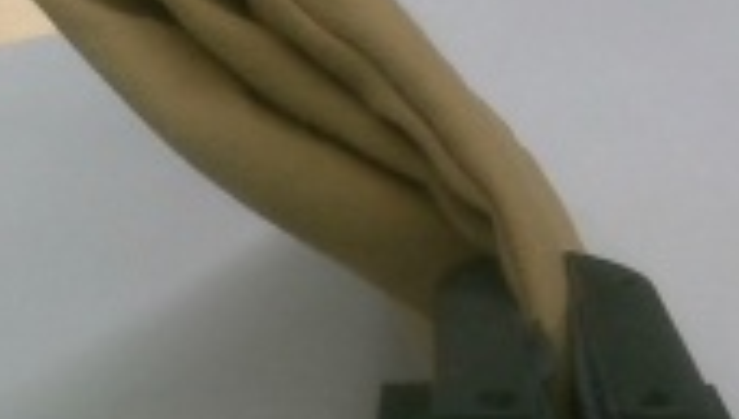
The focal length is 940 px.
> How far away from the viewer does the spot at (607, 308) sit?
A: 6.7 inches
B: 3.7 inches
B: 3.7 inches
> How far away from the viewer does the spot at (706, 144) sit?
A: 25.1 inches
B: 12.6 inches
B: 12.6 inches
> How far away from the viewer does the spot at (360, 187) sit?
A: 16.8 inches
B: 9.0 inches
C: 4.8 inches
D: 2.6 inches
C: 4.8 inches
